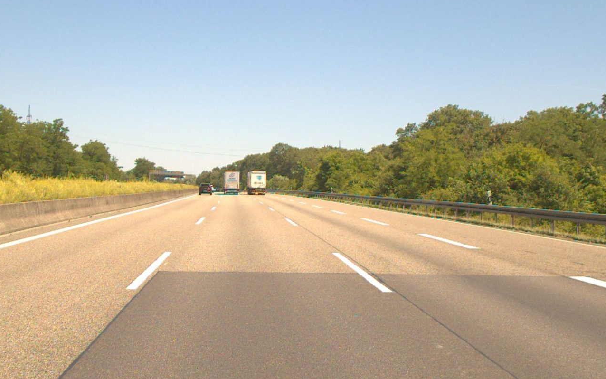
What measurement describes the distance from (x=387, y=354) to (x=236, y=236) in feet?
49.7

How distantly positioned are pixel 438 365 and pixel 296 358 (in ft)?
4.03

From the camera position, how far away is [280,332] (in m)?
8.02

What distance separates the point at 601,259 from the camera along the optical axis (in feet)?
56.3

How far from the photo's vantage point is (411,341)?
7648 mm

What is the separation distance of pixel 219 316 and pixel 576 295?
213 inches

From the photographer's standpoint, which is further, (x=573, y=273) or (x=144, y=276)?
(x=573, y=273)

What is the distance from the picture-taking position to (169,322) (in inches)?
327

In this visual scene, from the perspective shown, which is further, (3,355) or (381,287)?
(381,287)

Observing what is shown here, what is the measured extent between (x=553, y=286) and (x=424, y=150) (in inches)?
1793

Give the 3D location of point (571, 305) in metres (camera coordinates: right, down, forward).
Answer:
(3.54, 1.45, 10.35)

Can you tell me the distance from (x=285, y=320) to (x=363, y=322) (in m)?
0.88

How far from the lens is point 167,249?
1765 cm

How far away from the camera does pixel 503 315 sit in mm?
9289

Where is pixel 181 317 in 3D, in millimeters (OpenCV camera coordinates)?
(-1392, 1388, 8707)

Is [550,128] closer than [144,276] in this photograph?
No

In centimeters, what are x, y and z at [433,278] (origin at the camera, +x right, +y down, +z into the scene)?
(215, 141, 1284)

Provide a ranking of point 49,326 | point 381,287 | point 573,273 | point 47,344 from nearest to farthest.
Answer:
point 47,344 < point 49,326 < point 381,287 < point 573,273

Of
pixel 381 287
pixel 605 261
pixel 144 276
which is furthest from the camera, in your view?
pixel 605 261

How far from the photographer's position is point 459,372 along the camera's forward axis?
6.53 meters

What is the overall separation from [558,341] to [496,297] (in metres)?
3.18

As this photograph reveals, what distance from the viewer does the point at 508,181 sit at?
42.9m

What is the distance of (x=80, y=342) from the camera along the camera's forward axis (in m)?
7.18
